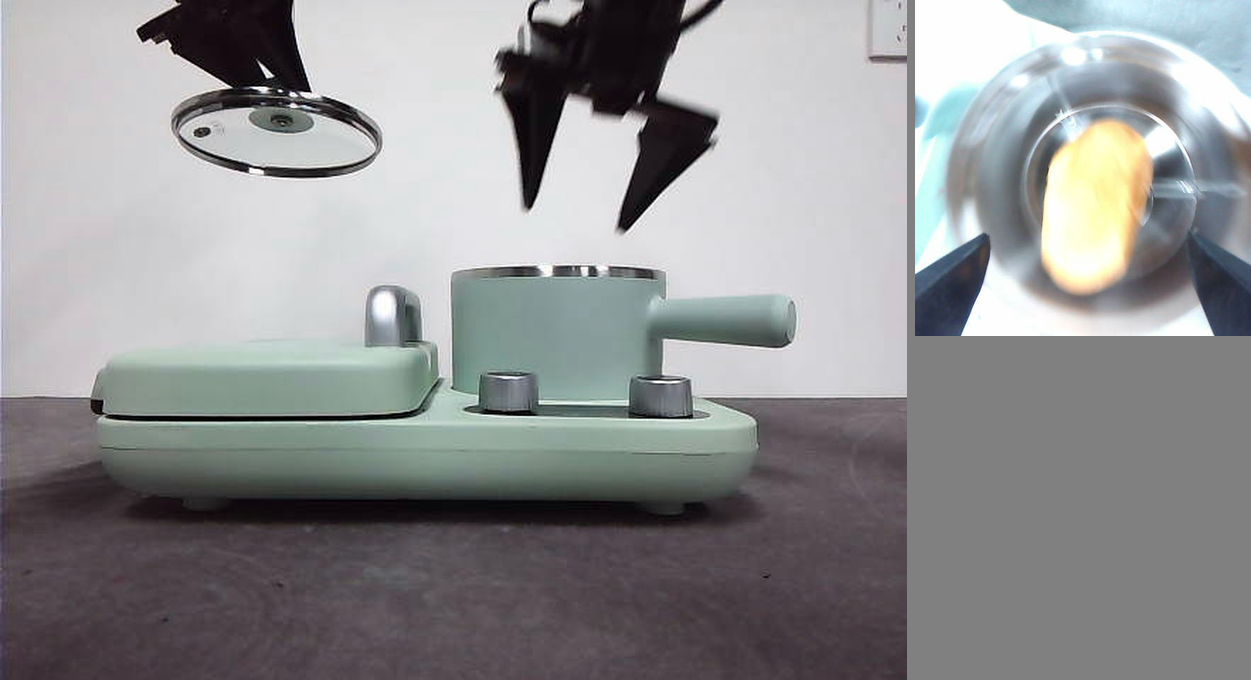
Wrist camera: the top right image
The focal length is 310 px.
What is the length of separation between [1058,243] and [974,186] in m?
0.057

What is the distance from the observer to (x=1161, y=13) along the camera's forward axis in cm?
27.5

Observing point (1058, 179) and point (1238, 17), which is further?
point (1238, 17)

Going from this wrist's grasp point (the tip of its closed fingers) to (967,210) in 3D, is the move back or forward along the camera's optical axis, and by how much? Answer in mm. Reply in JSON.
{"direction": "forward", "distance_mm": 46}

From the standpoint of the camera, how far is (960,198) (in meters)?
0.170

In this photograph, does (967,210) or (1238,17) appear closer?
(967,210)

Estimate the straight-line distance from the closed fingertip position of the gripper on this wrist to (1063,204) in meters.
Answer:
0.037

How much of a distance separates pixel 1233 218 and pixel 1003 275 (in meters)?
0.141

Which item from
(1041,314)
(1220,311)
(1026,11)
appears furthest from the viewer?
(1026,11)

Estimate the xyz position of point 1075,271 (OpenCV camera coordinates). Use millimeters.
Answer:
(-4, 52, 160)

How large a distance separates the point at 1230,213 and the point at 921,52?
216 millimetres

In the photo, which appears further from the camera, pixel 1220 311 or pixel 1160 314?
pixel 1160 314

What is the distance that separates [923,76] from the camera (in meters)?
0.195

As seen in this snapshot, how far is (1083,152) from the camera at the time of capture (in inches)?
6.13

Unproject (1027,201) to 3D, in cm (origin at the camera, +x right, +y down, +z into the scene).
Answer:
(-3.4, 2.0, 19.4)

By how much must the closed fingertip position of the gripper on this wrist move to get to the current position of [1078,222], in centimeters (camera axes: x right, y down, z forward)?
(-0.5, -0.3, 3.1)

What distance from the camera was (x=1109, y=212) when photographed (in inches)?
5.96

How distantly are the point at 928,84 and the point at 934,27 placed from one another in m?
0.046

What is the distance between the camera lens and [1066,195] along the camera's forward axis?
0.512ft

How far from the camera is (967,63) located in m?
0.192

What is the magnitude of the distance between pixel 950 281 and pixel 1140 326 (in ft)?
0.389

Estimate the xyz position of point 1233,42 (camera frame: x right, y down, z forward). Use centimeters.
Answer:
(12.7, -10.6, 26.5)

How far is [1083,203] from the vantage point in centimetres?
15.4

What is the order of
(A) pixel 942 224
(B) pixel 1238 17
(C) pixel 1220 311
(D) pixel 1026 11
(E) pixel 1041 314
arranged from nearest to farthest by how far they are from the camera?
(C) pixel 1220 311, (E) pixel 1041 314, (A) pixel 942 224, (B) pixel 1238 17, (D) pixel 1026 11

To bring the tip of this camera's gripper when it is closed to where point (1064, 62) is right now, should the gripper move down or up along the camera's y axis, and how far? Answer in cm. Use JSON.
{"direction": "up", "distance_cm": 8.9}

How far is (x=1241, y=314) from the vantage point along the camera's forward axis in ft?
0.281

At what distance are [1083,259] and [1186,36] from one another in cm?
21.5
